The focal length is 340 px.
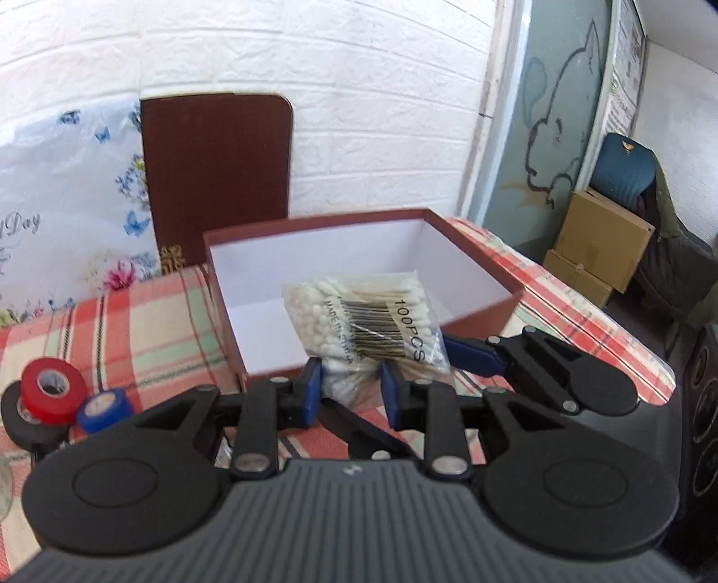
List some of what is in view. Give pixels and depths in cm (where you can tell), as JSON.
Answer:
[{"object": "open red-brown box", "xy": [475, 309]}, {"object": "checked tablecloth", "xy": [148, 323], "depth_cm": 32.7}]

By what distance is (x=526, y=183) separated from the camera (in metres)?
0.897

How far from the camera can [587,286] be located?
104.8 centimetres

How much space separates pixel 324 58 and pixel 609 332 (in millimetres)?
608

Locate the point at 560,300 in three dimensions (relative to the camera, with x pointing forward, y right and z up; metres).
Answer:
(0.481, 0.350, -0.018)

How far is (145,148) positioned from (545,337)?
427 mm

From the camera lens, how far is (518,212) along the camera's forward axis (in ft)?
3.144

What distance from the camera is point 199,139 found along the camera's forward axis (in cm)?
35.2

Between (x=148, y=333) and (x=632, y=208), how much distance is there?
5.305 ft

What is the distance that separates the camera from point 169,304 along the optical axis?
357 millimetres

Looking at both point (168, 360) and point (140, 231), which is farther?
point (140, 231)

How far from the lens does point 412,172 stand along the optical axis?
62.9 cm

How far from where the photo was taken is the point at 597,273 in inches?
40.71

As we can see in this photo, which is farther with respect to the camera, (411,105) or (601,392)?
(411,105)

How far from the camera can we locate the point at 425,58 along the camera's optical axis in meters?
0.490

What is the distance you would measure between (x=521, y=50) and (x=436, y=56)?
268 millimetres

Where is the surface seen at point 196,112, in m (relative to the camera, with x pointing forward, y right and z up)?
(0.331, -0.183, 0.212)

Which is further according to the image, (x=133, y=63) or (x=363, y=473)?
(x=133, y=63)
